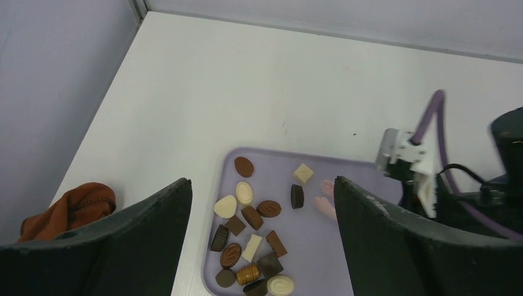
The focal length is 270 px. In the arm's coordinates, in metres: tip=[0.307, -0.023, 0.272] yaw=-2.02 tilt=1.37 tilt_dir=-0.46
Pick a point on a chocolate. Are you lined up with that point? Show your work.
Chocolate: pixel (273, 240)
Going straight down, the gripper lands at: (256, 246)
Gap right in the image ≈ 0.024 m
Gap up in the image ≈ 0.008 m
Image right, in the arm's axes = (cos(yaw), sin(yaw)) = (cos(-2.02), sin(-2.02)) = (-0.434, -0.901)
Image up, in the arm's axes = (-sin(yaw), cos(yaw)) = (0.901, -0.434)
Move = gap right · image right + gap up · image up = 0.024 · (-0.434, -0.901) + 0.008 · (0.901, -0.434) = (-0.003, -0.025) m
New position = tip + move = (0.307, -0.023) + (-0.003, -0.025) = (0.304, -0.048) m
Distance to move = √((-0.003)² + (-0.025)²) = 0.025 m
Lined up (within 0.02 m)? 0.025 ≥ 0.02, so no
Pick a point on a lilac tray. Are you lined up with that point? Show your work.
Lilac tray: pixel (314, 263)
Going straight down, the gripper lands at: (256, 246)
Gap right in the image ≈ 0.082 m
Gap up in the image ≈ -0.021 m
Image right, in the arm's axes = (cos(yaw), sin(yaw)) = (cos(-2.02), sin(-2.02)) = (-0.434, -0.901)
Image up, in the arm's axes = (-sin(yaw), cos(yaw)) = (0.901, -0.434)
Move = gap right · image right + gap up · image up = 0.082 · (-0.434, -0.901) + (-0.021) · (0.901, -0.434) = (-0.055, -0.065) m
New position = tip + move = (0.307, -0.023) + (-0.055, -0.065) = (0.252, -0.088) m
Distance to move = √((-0.055)² + (-0.065)²) = 0.085 m
Lined up (within 0.02 m)? 0.085 ≥ 0.02, so no
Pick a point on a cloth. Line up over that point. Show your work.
Cloth: pixel (86, 203)
Going straight down, the gripper lands at: (256, 246)
Gap right in the image ≈ -0.222 m
Gap up in the image ≈ 0.048 m
Image right, in the arm's axes = (cos(yaw), sin(yaw)) = (cos(-2.02), sin(-2.02)) = (-0.434, -0.901)
Image up, in the arm's axes = (-sin(yaw), cos(yaw)) = (0.901, -0.434)
Move = gap right · image right + gap up · image up = -0.222 · (-0.434, -0.901) + 0.048 · (0.901, -0.434) = (0.140, 0.179) m
New position = tip + move = (0.307, -0.023) + (0.140, 0.179) = (0.447, 0.156) m
Distance to move = √(0.140² + 0.179²) = 0.227 m
Lined up before the move (within 0.02 m)? 0.227 ≥ 0.02, so no
